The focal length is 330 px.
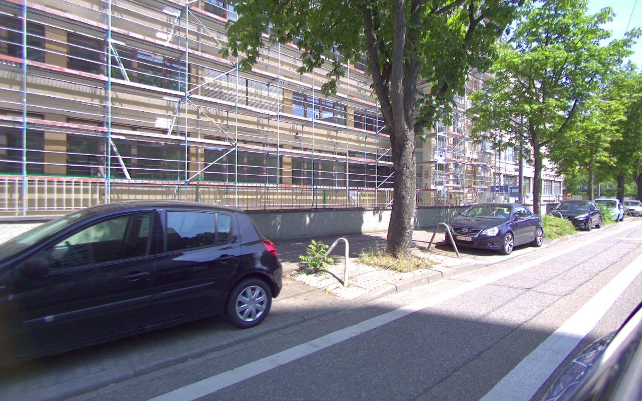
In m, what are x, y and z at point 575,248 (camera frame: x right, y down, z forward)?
(7.94, 1.52, 10.19)

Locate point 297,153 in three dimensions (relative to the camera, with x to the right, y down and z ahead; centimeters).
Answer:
(-117, -251, 1990)

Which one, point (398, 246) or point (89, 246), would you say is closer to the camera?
point (89, 246)

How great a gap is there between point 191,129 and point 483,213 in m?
14.1

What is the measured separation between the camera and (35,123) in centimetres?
1210

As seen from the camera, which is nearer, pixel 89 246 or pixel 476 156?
pixel 89 246

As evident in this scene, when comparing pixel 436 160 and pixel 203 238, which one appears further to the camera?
pixel 436 160

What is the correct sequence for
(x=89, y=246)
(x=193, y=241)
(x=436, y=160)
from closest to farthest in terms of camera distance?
(x=193, y=241)
(x=89, y=246)
(x=436, y=160)

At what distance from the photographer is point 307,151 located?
20260 mm

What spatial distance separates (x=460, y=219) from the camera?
32.8 feet

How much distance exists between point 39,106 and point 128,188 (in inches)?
175

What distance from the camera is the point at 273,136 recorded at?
801 inches

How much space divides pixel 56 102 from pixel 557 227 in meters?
21.0

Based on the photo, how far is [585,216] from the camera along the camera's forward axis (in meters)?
15.9

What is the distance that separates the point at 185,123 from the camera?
17.0 m

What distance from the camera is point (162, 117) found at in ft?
53.3

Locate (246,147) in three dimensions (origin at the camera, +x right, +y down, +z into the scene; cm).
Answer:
(-375, -251, 1775)

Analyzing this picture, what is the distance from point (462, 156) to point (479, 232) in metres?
22.7

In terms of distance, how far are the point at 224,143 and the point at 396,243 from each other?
12.1m

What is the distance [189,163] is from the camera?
17.3 m

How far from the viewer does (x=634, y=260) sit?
7938 millimetres

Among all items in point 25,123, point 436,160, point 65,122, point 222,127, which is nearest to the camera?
point 25,123

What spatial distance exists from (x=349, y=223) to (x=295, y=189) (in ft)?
32.9
